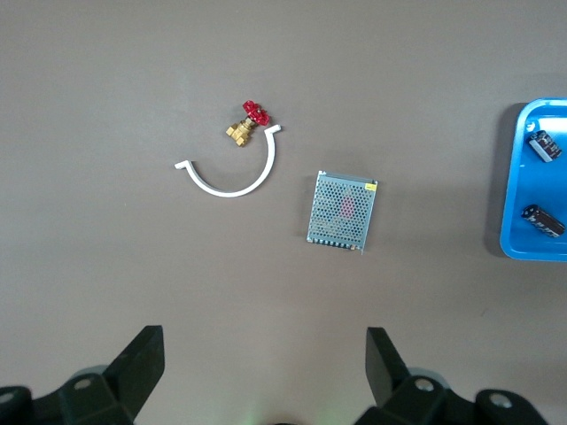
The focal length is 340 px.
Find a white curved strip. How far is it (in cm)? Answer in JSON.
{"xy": [268, 132], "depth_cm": 58.2}
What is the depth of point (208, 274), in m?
0.66
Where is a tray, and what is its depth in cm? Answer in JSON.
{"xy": [536, 181], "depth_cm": 58.0}
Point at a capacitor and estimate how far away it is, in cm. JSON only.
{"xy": [544, 221], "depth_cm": 56.2}
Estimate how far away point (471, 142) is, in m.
0.58
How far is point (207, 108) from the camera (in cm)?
60.6
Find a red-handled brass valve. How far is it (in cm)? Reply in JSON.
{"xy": [239, 130], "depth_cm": 58.6}
